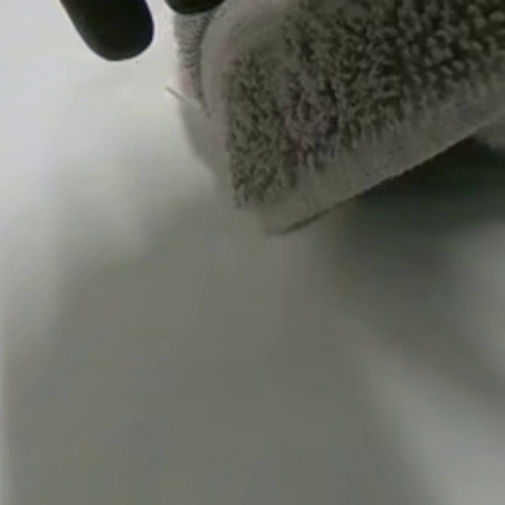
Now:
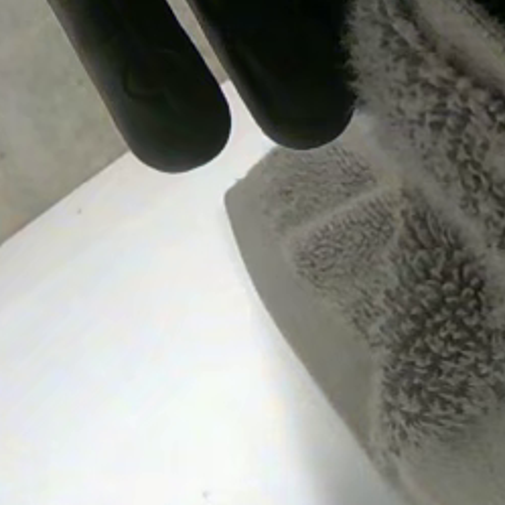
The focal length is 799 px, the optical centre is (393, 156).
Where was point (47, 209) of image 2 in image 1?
out of view
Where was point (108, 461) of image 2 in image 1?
out of view
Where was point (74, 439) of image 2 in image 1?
out of view
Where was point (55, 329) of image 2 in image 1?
out of view
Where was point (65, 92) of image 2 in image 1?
out of view
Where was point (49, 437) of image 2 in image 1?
out of view
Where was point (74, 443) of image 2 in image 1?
out of view
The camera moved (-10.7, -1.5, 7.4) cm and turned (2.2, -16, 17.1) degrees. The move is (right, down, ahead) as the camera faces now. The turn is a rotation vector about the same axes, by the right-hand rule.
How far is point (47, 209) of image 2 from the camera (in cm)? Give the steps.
Same point in image 1: out of view, so can't triangulate
Depth by eye ≈ 64.6 cm
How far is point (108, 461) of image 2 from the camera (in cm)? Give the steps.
Same point in image 1: out of view, so can't triangulate
Depth by eye ≈ 29.7 cm
